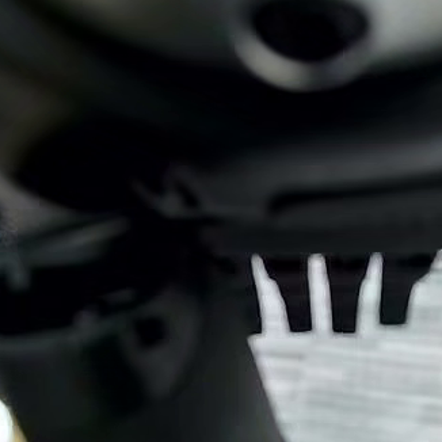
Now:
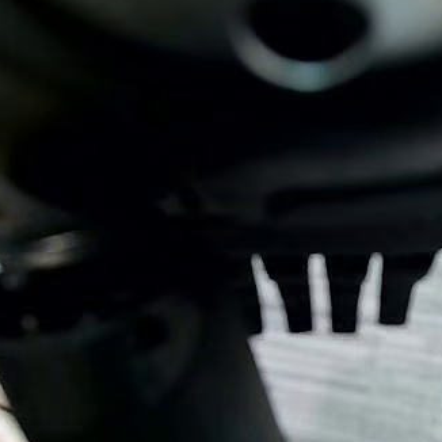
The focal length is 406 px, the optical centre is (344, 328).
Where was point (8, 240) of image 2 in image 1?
on the gripper
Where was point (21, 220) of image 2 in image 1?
on the gripper
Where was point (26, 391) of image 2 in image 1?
on the gripper
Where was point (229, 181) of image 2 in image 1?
on the gripper
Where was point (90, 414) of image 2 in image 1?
on the gripper
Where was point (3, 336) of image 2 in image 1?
on the gripper
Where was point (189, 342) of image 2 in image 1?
on the gripper
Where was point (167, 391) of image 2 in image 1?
on the gripper
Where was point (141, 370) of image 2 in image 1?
on the gripper
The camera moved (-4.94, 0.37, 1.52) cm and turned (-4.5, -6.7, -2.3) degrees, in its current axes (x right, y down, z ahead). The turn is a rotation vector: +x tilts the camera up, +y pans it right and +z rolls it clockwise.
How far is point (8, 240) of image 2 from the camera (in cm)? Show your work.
Same point in image 1: it moves with the camera, so can't triangulate
Depth ≈ 6.4 cm
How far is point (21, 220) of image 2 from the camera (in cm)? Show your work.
Same point in image 1: it moves with the camera, so can't triangulate
Depth ≈ 6.1 cm
